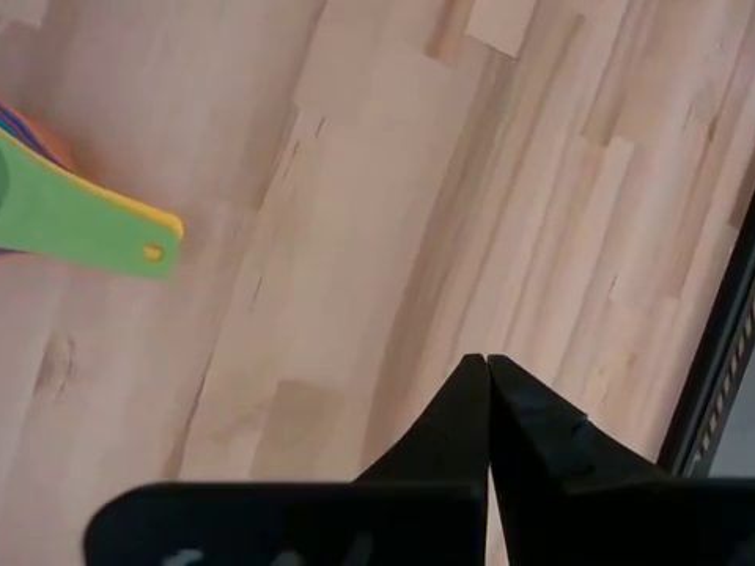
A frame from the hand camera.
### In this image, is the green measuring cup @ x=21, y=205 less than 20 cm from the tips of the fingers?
no

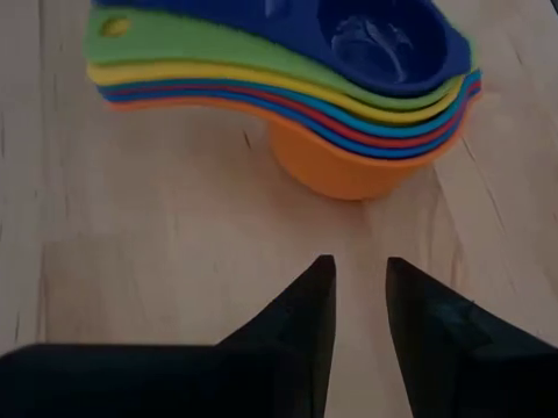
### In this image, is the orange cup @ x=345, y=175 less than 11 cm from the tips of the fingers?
yes

